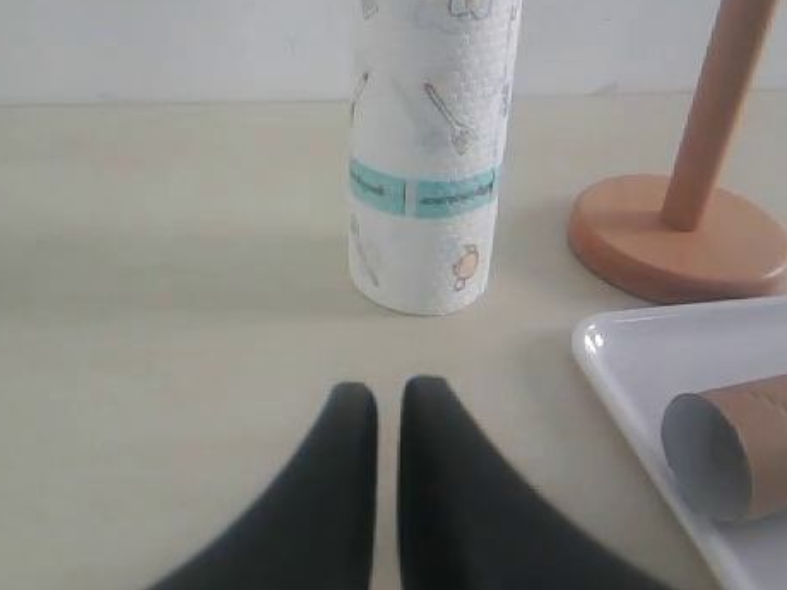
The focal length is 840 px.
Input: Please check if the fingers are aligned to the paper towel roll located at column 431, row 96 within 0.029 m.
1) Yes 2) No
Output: 1
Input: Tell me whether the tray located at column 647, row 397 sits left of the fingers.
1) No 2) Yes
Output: 1
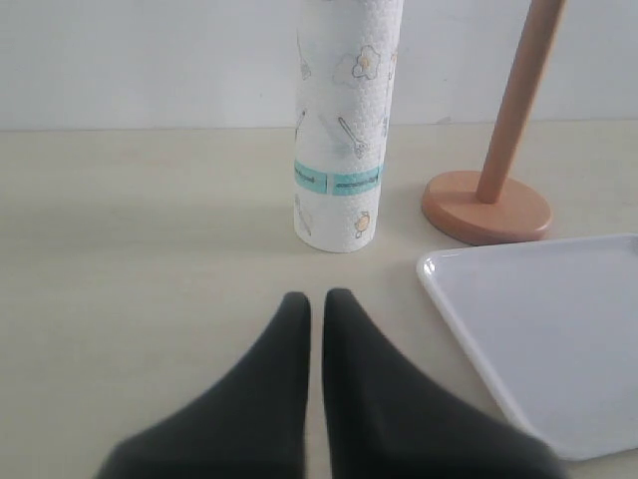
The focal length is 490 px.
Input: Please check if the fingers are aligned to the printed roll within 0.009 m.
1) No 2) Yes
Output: 1
